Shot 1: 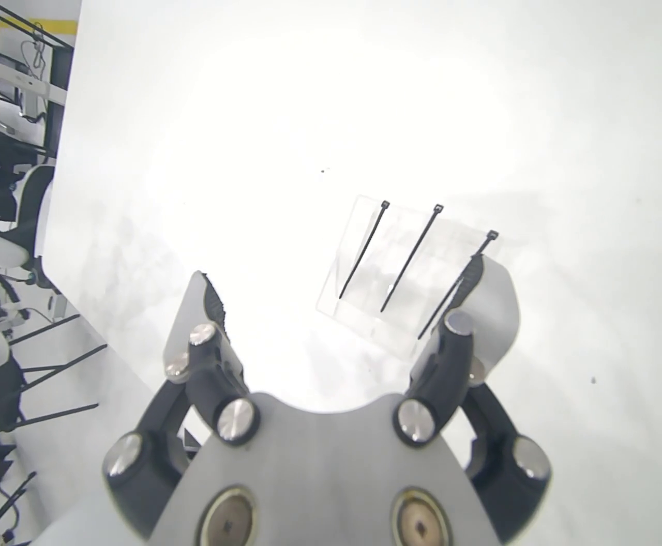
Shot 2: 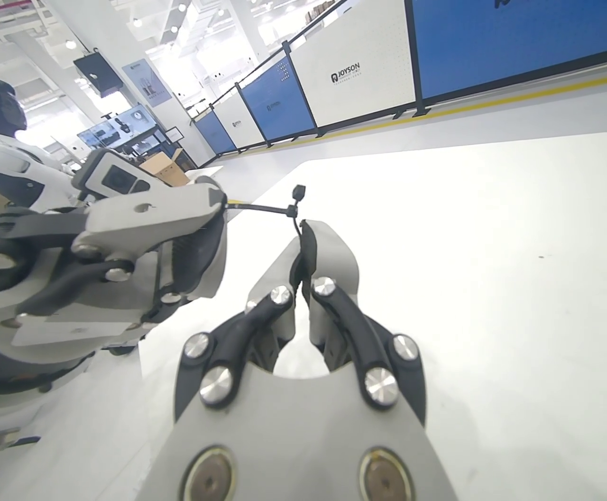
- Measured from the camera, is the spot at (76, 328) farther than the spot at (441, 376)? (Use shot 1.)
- Yes.
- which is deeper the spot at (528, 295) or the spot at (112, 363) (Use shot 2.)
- The spot at (112, 363).
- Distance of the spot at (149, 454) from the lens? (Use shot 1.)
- 6.1 cm.
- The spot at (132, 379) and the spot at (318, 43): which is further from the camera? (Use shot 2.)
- The spot at (318, 43).
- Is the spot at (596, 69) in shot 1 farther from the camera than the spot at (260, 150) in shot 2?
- No.
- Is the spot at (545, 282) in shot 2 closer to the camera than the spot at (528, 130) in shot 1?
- No.
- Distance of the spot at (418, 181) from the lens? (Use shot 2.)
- 35.2 cm.
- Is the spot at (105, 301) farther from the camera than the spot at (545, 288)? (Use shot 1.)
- Yes.
